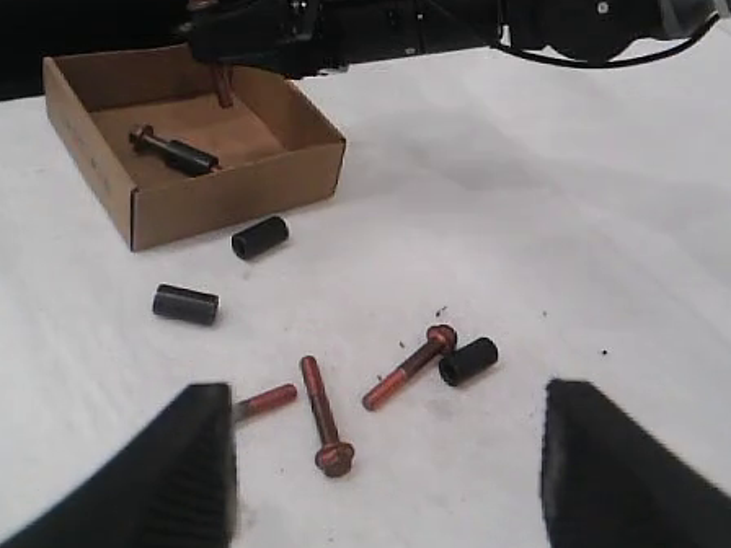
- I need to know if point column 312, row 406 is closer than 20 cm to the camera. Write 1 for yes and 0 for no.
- 0
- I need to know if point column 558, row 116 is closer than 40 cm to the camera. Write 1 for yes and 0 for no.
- 0
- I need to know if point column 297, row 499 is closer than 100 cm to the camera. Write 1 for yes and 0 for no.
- 1
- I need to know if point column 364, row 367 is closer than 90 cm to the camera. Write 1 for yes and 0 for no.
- 1
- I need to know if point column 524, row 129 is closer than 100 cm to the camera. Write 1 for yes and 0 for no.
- 1
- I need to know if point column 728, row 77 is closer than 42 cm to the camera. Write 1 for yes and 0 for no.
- 0
